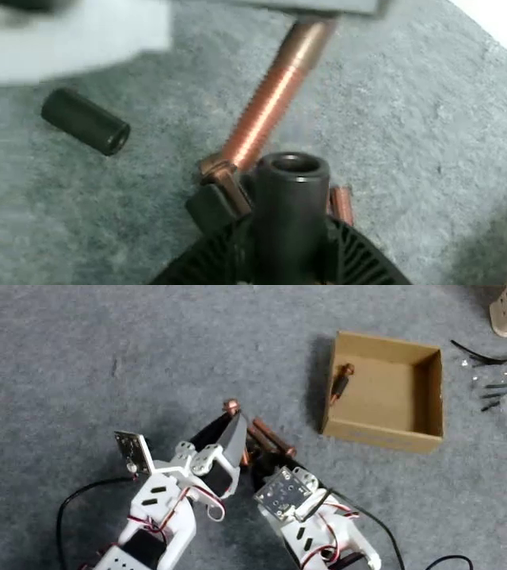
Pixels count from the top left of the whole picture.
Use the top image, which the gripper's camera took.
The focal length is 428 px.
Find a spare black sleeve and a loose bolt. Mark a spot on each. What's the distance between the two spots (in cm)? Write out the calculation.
Spare black sleeve: pixel (85, 120), depth ≈ 18.9 cm
Loose bolt: pixel (269, 102), depth ≈ 9.8 cm
Gap in the image plane ≈ 8.9 cm
Depth gap = 18.9 − 9.8 = 9.1 cm
Distance = √(gap in the image plane² + depth gap²) = √(8.9² + 9.1²) = 12.7 cm
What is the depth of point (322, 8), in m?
0.075
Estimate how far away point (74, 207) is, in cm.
17.7
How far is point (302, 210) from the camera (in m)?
0.111
